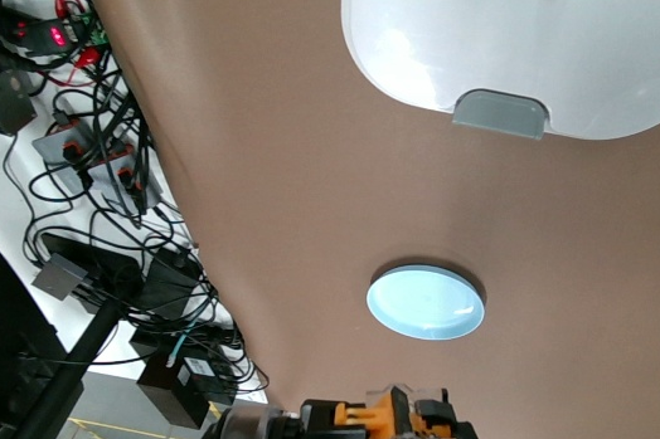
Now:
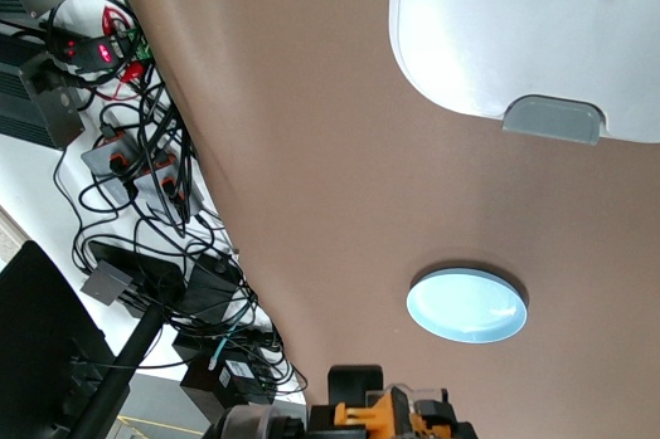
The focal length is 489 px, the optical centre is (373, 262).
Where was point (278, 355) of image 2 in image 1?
[239, 352]
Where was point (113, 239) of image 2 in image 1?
[68, 231]
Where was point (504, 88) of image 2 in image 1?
[453, 82]
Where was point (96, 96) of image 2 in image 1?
[48, 81]
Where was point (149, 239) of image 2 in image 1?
[105, 232]
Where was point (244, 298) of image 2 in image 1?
[204, 294]
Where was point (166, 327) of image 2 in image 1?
[123, 323]
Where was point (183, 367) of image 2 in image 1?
[140, 364]
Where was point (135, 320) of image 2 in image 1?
[89, 315]
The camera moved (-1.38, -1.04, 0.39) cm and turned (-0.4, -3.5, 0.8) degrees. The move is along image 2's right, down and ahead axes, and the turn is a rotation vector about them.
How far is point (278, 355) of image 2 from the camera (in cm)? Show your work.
Same point in image 1: (239, 352)
Lens distortion: small
Corrected for the turn = (239, 352) rotated by (0.4, 3.5, -0.8) degrees = (272, 349)
Disparity in x = 272 - 278 = -6 px, too small to triangulate
Depth: about 103.9 cm
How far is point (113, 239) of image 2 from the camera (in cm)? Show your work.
Same point in image 1: (68, 231)
Lens distortion: small
Corrected for the turn = (68, 231) rotated by (0.4, 3.5, -0.8) degrees = (107, 233)
Disparity in x = 107 - 113 = -6 px, too small to triangulate
Depth: about 86.9 cm
